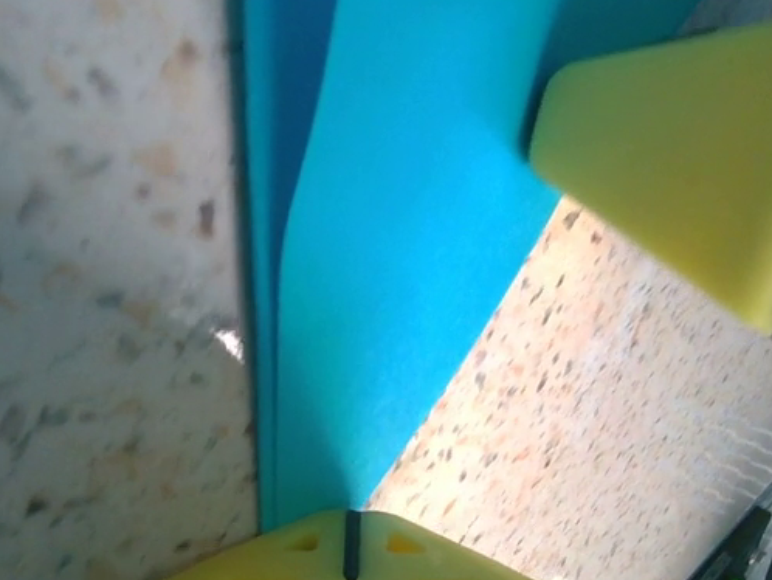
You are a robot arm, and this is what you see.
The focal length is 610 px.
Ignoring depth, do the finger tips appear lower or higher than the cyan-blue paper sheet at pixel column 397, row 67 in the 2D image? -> In the 2D image, the finger tips appear lower than the cyan-blue paper sheet at pixel column 397, row 67.
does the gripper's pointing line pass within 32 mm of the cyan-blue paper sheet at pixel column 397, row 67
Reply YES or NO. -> NO
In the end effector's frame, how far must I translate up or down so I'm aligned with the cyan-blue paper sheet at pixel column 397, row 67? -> Move 6.8 cm up.
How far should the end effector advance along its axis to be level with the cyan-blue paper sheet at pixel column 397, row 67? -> About 0.6 cm, forward only.
